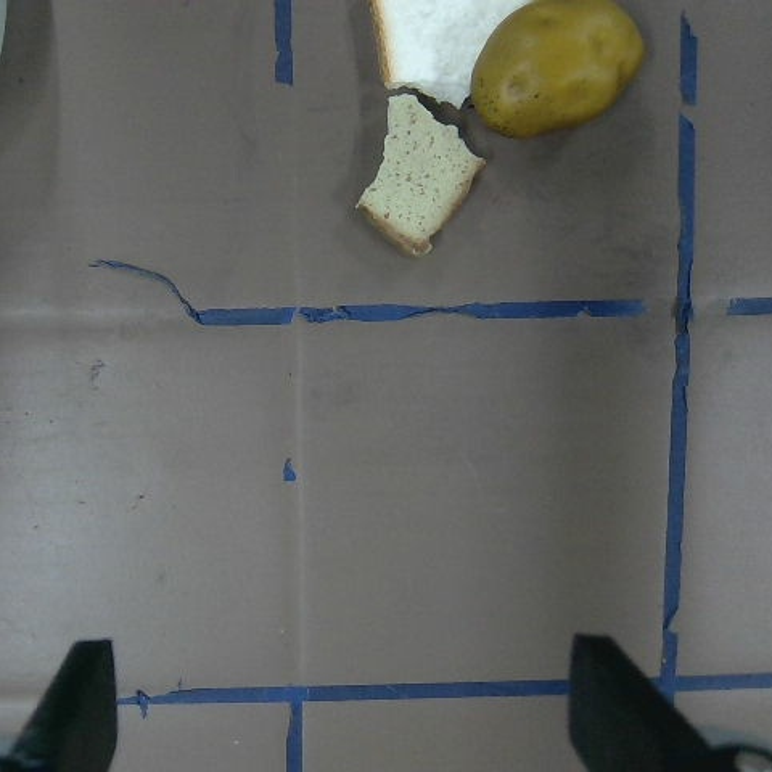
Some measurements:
The horizontal offset in the image from the tool tip to the yellow-brown potato is 128 mm right.
The remaining forward travel before the fingers are even with the yellow-brown potato is 248 mm.
